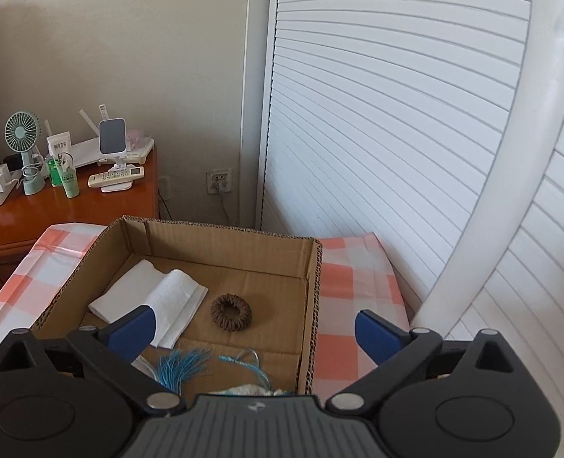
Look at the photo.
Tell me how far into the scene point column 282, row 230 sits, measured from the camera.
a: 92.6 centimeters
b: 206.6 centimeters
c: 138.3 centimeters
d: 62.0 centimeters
a
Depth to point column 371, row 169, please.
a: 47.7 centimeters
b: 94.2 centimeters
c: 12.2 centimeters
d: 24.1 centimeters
a
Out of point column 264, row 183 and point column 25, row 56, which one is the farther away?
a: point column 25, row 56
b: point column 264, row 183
b
